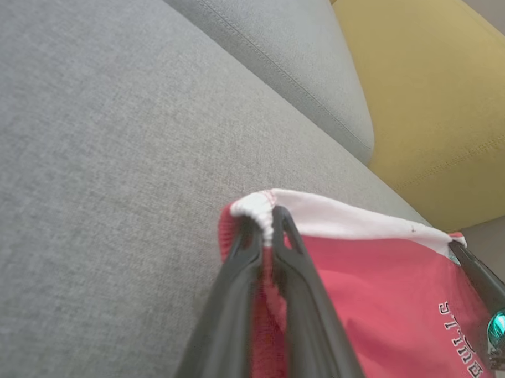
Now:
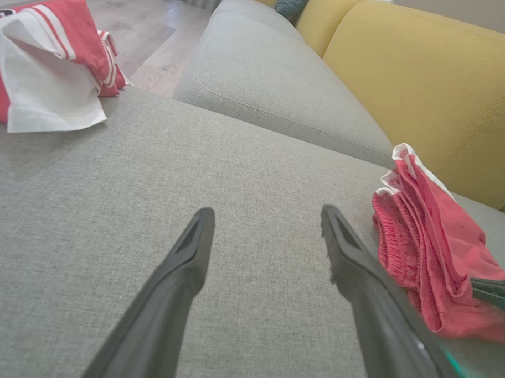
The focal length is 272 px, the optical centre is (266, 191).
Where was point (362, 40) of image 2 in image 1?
[383, 2]
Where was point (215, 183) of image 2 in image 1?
[101, 143]
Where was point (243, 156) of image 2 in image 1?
[186, 100]
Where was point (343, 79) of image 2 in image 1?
[346, 39]
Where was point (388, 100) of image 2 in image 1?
[386, 84]
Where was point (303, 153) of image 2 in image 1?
[283, 123]
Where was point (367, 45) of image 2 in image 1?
[387, 10]
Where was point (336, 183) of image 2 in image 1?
[316, 185]
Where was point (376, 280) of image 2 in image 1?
on the gripper
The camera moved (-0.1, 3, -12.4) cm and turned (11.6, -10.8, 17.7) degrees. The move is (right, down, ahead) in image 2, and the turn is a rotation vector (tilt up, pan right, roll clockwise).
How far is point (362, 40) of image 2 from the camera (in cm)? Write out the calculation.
Same point in image 1: (383, 2)
Lens distortion: too large to triangulate
Estimated depth ≈ 112.3 cm
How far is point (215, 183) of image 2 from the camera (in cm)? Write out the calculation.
Same point in image 1: (101, 143)
Lens distortion: small
Without the rotation = (101, 143) rotated by (-11.6, 10.8, -17.7) degrees = (166, 240)
Disparity in y = 240 - 183 = 57 px
Pixels from centre = 240 - 191 = 49 px
Depth = (focal length × move down - pixels from centre × move ahead) / disparity = (272 × 3 - 49 × (-12.4)) / 57 = (816 - (-607.6)) / 57 = 1423.6 / 57 = 25.0 cm
